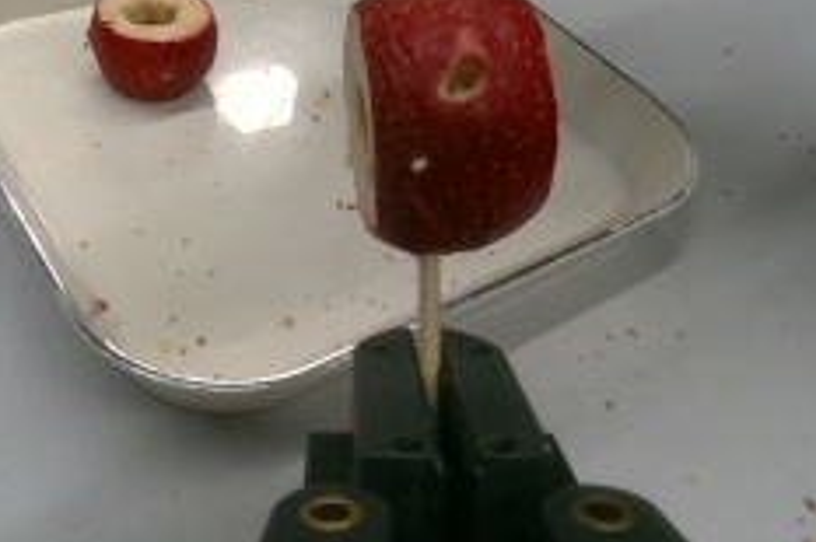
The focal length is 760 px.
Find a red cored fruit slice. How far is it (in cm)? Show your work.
Location: (152, 29)
Opposite edges: (89, 40), (215, 40)
Size in the image = 215 - 89 = 126 px
Physical size ≈ 2.9 cm
Depth = focal length · physical size / size in the image = 760 · 2.9 / 126 = 17.5 cm
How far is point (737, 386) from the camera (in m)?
0.161
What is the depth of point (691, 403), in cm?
15.7
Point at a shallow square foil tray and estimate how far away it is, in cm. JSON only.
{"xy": [222, 271], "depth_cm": 15.6}
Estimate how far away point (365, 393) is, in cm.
8.6
